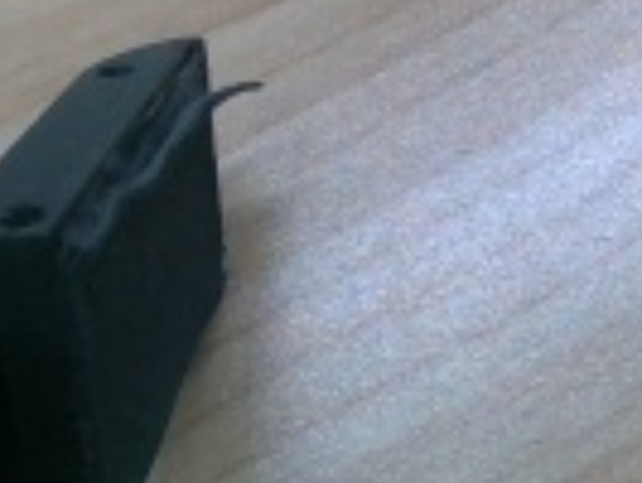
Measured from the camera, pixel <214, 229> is 100mm away.
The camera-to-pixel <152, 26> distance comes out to 120mm.
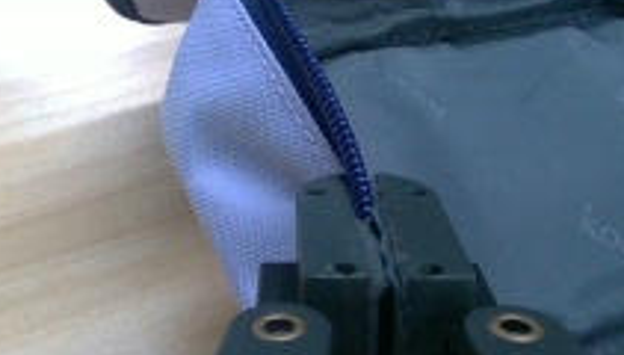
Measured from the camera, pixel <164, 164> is 248mm away.
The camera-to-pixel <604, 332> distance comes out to 127mm.
